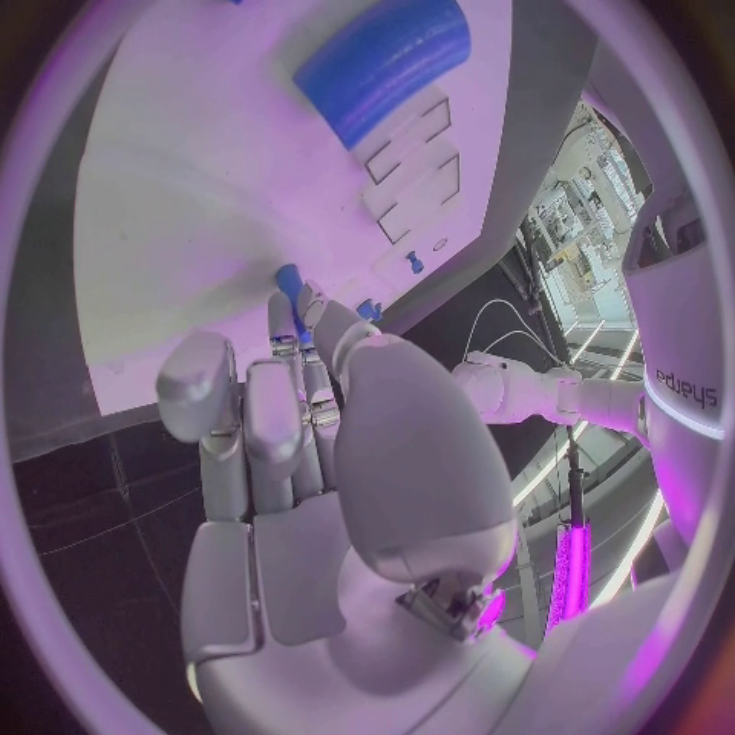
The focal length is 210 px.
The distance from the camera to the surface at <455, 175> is 111 millimeters.
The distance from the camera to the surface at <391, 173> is 99 millimeters.
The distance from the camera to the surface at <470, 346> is 708 millimeters.
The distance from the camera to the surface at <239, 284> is 119 millimeters.
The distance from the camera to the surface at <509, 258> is 632 millimeters.
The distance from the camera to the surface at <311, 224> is 121 millimeters.
